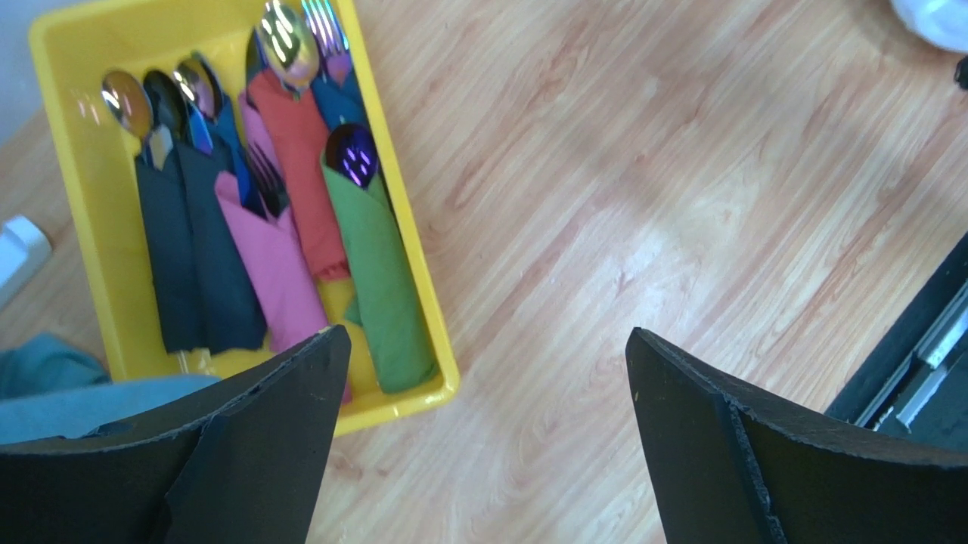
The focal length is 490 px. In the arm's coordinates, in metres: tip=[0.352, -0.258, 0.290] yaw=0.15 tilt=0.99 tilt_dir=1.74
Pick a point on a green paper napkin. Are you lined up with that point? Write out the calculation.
Green paper napkin: at (381, 284)
Spot straight below the gripper: (498, 334)
Offset right in the image ≈ -0.090 m
Offset up in the image ≈ 0.037 m
Image right, in the arm's axes = (cos(yaw), sin(yaw)) = (cos(0.15), sin(0.15)) = (0.989, 0.149)
Image up, in the arm's axes = (-sin(yaw), cos(yaw)) = (-0.149, 0.989)
Move = offset right × image right + offset up × image up = -0.090 × (0.989, 0.149) + 0.037 × (-0.149, 0.989) = (-0.095, 0.023) m
New position = tip + move = (0.352, -0.258) + (-0.095, 0.023) = (0.257, -0.235) m
Distance to move = √((-0.095)² + 0.023²) = 0.098 m
Lined up (within 0.02 m)? 0.098 ≥ 0.02, so no
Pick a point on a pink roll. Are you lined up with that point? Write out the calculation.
Pink roll: at (279, 273)
Spot straight below the gripper: (498, 334)
Offset right in the image ≈ -0.172 m
Offset up in the image ≈ 0.045 m
Image right, in the arm's axes = (cos(yaw), sin(yaw)) = (cos(0.15), sin(0.15)) = (0.989, 0.149)
Image up, in the arm's axes = (-sin(yaw), cos(yaw)) = (-0.149, 0.989)
Move = offset right × image right + offset up × image up = -0.172 × (0.989, 0.149) + 0.045 × (-0.149, 0.989) = (-0.177, 0.019) m
New position = tip + move = (0.352, -0.258) + (-0.177, 0.019) = (0.175, -0.239) m
Distance to move = √((-0.177)² + 0.019²) = 0.178 m
Lined up (within 0.02 m)? 0.178 ≥ 0.02, so no
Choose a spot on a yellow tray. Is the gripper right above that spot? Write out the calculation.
Yellow tray: at (411, 232)
Spot straight below the gripper: (498, 334)
Offset right in the image ≈ -0.064 m
Offset up in the image ≈ 0.074 m
Image right, in the arm's axes = (cos(yaw), sin(yaw)) = (cos(0.15), sin(0.15)) = (0.989, 0.149)
Image up, in the arm's axes = (-sin(yaw), cos(yaw)) = (-0.149, 0.989)
Move = offset right × image right + offset up × image up = -0.064 × (0.989, 0.149) + 0.074 × (-0.149, 0.989) = (-0.074, 0.064) m
New position = tip + move = (0.352, -0.258) + (-0.074, 0.064) = (0.278, -0.194) m
Distance to move = √((-0.074)² + 0.064²) = 0.098 m
Lined up (within 0.02 m)? 0.098 ≥ 0.02, so no
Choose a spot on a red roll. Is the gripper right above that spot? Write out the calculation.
Red roll: at (302, 171)
Spot straight below the gripper: (498, 334)
Offset right in the image ≈ -0.155 m
Offset up in the image ≈ 0.126 m
Image right, in the arm's axes = (cos(yaw), sin(yaw)) = (cos(0.15), sin(0.15)) = (0.989, 0.149)
Image up, in the arm's axes = (-sin(yaw), cos(yaw)) = (-0.149, 0.989)
Move = offset right × image right + offset up × image up = -0.155 × (0.989, 0.149) + 0.126 × (-0.149, 0.989) = (-0.172, 0.102) m
New position = tip + move = (0.352, -0.258) + (-0.172, 0.102) = (0.180, -0.156) m
Distance to move = √((-0.172)² + 0.102²) = 0.200 m
Lined up (within 0.02 m)? 0.200 ≥ 0.02, so no
